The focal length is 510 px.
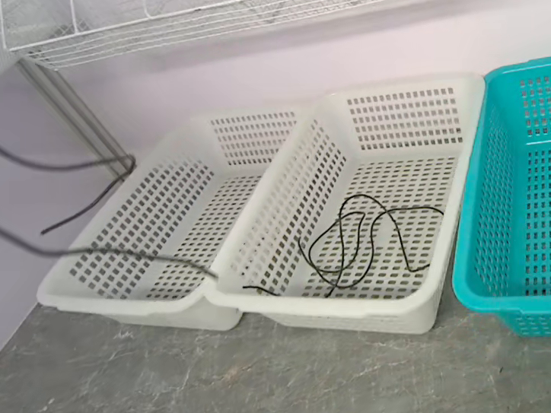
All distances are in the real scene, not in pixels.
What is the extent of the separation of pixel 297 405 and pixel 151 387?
20.5 cm

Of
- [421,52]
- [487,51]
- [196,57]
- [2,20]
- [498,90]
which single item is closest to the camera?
[498,90]

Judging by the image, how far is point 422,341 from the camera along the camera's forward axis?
53.3cm

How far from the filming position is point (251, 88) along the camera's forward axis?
884 millimetres

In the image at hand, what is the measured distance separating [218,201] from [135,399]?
1.006 feet

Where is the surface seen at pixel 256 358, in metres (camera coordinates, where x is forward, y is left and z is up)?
(0.639, 0.013, -0.165)

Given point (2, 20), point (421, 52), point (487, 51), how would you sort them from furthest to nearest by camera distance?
point (2, 20), point (421, 52), point (487, 51)

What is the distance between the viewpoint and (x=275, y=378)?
0.605 meters

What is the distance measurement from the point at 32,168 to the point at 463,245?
2.609 ft

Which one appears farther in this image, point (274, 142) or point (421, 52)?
point (274, 142)

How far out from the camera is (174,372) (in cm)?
69.3

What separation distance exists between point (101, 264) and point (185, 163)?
7.60 inches

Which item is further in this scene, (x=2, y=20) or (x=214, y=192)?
(x=214, y=192)

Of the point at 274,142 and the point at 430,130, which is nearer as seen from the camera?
the point at 430,130

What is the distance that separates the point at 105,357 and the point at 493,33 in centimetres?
64.8

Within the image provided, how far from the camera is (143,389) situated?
0.702 metres

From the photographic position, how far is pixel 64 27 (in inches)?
34.53

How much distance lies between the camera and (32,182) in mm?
1019

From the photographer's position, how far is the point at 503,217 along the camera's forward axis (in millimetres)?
542

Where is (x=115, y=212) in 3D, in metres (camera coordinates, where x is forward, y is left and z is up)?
(0.822, 0.205, -0.006)

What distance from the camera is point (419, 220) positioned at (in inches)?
24.96

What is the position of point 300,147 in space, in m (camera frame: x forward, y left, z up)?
(0.718, -0.040, 0.076)

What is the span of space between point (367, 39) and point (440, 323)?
397mm
